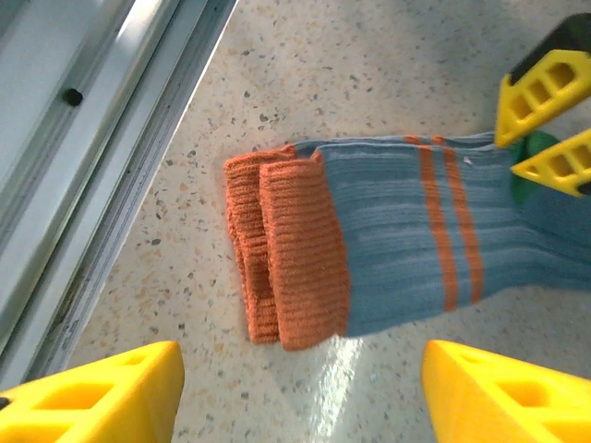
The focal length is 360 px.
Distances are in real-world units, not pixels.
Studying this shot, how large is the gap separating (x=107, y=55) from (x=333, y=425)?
0.612 feet

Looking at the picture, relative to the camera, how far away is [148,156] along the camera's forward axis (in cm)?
14.8

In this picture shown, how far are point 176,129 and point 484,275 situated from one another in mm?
175

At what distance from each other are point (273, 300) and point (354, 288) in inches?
1.53

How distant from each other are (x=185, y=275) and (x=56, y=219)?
5.1 centimetres

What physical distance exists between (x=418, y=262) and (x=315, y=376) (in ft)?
0.25

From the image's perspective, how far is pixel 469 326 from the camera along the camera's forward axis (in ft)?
0.67

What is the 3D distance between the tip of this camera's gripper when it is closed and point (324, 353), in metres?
0.08

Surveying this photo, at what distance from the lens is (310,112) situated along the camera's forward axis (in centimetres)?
17.7

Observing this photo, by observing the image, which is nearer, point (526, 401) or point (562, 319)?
point (526, 401)

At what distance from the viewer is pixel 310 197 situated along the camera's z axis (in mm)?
155

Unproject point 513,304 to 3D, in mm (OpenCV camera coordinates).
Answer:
(133, 48, 219)

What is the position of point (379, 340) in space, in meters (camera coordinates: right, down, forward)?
(0.041, 0.057, 0.179)

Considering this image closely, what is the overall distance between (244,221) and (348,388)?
93mm

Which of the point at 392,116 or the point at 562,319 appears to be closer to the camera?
the point at 392,116

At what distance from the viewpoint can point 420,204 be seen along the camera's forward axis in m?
0.19

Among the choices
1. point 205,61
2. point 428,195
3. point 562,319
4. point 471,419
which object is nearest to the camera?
point 471,419

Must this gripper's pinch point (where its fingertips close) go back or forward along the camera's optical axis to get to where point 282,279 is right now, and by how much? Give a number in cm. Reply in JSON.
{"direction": "forward", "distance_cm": 5.2}

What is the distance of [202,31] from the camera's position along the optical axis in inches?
6.34

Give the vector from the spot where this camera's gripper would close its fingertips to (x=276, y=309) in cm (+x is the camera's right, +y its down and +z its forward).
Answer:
(-1.0, -0.1, 5.3)

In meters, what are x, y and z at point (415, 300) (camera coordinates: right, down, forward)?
(0.059, 0.038, 0.180)

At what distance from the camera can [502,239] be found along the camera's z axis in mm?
206

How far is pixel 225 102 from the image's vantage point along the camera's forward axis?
161 mm

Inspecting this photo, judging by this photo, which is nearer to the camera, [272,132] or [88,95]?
[88,95]

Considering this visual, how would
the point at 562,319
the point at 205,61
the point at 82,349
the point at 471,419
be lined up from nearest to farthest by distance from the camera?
the point at 471,419 → the point at 82,349 → the point at 205,61 → the point at 562,319

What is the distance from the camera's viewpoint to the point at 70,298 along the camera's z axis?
0.14 meters

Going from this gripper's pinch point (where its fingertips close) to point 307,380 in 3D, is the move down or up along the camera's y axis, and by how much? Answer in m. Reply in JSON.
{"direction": "down", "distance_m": 0.035}
